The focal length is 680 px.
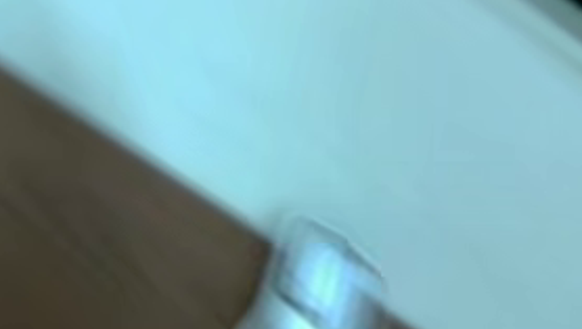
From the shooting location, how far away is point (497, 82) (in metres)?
0.566

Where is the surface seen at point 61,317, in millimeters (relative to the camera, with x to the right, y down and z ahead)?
(-193, 127, 578)

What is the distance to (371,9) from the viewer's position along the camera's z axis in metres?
0.548

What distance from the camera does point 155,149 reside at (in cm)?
70.5

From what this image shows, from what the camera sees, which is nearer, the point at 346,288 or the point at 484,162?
the point at 484,162

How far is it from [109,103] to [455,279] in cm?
39.5

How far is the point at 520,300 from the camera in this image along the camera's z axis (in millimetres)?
720

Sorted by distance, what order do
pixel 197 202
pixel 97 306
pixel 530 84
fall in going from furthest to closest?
pixel 197 202, pixel 97 306, pixel 530 84

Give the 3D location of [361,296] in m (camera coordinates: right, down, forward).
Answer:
(0.065, 0.123, 0.669)

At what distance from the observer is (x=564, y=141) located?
1.927ft

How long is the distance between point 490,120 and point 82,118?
1.328ft

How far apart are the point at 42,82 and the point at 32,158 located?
0.289 ft

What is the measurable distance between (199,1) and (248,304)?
304 mm

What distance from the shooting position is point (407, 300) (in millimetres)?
761

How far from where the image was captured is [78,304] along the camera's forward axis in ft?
1.946

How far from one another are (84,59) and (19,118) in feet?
0.293

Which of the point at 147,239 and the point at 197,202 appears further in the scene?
the point at 197,202

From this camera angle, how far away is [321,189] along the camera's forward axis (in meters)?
0.686

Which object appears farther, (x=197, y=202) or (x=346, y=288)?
(x=197, y=202)

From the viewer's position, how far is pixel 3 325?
546mm

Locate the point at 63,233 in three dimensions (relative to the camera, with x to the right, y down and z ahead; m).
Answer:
(-0.208, 0.062, 0.621)

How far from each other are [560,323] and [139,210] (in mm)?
442

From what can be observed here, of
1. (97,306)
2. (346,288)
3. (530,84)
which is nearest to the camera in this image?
(530,84)
